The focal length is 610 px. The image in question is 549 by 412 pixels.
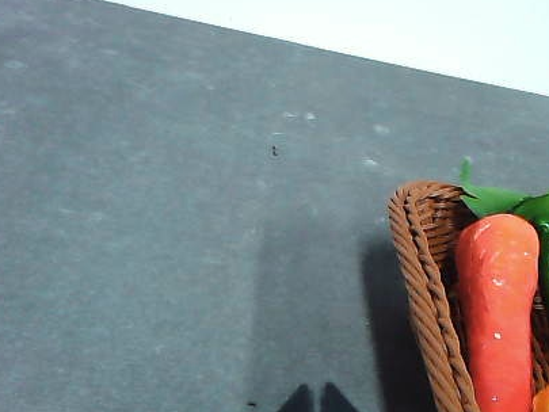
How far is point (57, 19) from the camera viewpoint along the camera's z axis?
632mm

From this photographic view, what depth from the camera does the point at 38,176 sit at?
0.39 meters

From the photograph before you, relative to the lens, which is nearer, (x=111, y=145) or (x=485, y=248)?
(x=485, y=248)

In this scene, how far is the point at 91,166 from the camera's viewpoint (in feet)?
1.35

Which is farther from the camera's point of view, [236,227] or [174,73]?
[174,73]

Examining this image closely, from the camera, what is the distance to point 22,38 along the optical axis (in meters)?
0.57

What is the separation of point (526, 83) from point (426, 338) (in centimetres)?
60.7

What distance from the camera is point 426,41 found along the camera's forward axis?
72.5 cm

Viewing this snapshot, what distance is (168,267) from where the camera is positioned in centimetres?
33.7

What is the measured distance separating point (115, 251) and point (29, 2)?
424 millimetres

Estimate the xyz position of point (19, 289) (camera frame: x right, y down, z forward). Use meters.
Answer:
(-0.120, 0.040, 0.303)

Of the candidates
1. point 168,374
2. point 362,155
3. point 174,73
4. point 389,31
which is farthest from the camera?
point 389,31

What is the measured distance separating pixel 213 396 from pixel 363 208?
8.09 inches

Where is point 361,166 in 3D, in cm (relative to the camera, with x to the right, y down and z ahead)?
(6.9, -3.2, 48.8)

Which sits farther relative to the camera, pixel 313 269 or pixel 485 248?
pixel 313 269

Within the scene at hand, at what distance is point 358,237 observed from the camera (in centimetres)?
39.7

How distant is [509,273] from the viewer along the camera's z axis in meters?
0.28

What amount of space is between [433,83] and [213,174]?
0.37 metres

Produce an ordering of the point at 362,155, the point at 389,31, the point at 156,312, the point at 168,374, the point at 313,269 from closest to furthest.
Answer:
the point at 168,374 < the point at 156,312 < the point at 313,269 < the point at 362,155 < the point at 389,31

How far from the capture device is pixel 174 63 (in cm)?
59.8

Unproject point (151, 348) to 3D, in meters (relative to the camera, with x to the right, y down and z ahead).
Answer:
(-0.056, 0.066, 0.284)

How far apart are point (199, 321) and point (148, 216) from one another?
0.309ft

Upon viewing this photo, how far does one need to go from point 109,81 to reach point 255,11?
0.812 ft
